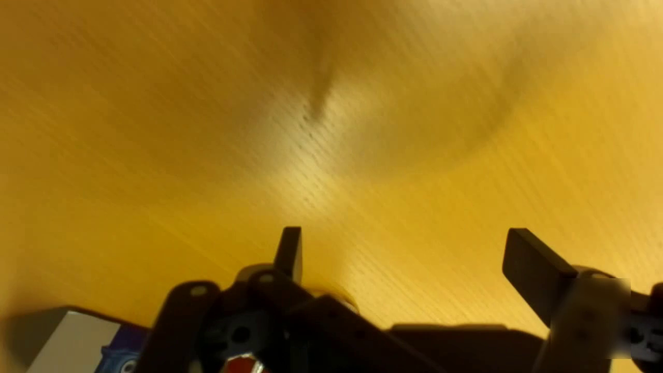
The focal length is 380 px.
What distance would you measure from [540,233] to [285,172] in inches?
6.52

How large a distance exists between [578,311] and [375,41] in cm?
14.0

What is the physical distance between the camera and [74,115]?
209mm

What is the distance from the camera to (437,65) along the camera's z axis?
187 millimetres

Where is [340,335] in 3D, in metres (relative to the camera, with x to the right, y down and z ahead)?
(0.002, 0.032, 0.084)

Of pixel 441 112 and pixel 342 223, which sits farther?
pixel 342 223

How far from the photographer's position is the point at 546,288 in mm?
130

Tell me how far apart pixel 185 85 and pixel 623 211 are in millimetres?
265

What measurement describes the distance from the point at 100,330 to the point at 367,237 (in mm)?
223

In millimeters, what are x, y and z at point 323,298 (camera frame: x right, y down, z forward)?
(-2, 28, 97)

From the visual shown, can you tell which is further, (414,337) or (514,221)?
(514,221)

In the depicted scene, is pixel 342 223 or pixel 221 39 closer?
pixel 221 39

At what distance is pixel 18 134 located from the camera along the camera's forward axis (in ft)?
0.71

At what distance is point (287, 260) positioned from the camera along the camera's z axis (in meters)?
0.13

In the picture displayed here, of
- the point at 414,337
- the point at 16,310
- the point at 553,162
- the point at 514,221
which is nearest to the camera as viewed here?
the point at 414,337

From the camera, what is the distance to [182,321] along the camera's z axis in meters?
0.10

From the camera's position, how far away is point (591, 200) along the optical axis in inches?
8.97

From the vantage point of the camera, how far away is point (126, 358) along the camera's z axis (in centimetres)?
28.8

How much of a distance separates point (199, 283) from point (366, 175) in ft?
0.44

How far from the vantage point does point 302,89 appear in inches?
7.72

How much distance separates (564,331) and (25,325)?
39.5cm

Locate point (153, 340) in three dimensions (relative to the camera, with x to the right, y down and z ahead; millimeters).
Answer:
(-42, 35, 89)

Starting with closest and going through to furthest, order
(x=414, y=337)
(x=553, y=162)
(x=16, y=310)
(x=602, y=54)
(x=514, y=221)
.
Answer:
(x=414, y=337)
(x=602, y=54)
(x=553, y=162)
(x=514, y=221)
(x=16, y=310)
